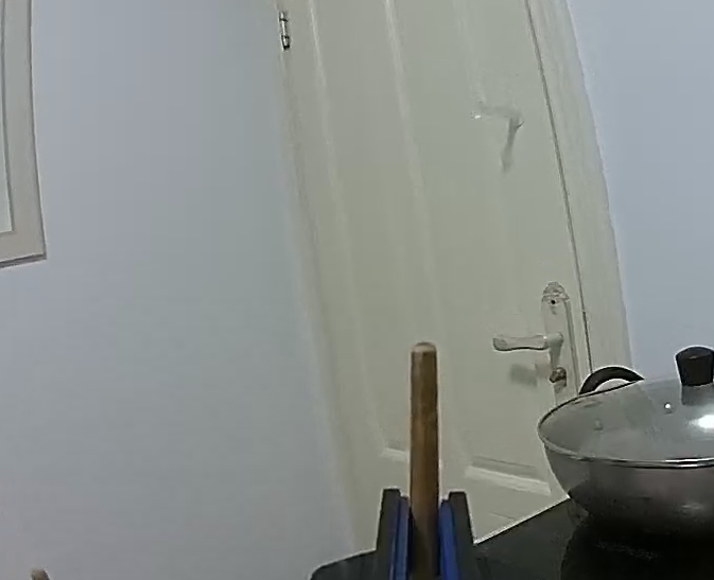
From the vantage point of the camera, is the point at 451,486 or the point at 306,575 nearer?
the point at 451,486

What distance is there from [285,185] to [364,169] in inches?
14.61

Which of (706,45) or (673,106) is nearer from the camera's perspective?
(706,45)

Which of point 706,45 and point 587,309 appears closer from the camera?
point 706,45

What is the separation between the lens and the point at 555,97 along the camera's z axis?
948 millimetres

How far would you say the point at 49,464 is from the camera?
4.628 ft

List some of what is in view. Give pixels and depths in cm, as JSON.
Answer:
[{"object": "lidded wok", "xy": [697, 438], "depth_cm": 48.1}]

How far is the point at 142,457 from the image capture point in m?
1.524

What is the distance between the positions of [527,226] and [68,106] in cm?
116.3

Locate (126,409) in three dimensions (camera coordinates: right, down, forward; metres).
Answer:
(-0.566, 0.282, 1.519)

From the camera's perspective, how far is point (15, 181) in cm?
143.1

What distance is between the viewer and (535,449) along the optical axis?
1.107m

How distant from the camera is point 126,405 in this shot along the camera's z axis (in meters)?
1.520

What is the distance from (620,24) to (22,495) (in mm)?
1550

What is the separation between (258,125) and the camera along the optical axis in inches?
68.39

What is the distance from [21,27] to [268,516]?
1447 millimetres

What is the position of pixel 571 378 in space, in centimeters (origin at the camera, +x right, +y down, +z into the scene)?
(34.1, 13.8, 100.3)

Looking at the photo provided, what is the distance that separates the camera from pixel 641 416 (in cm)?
57.3
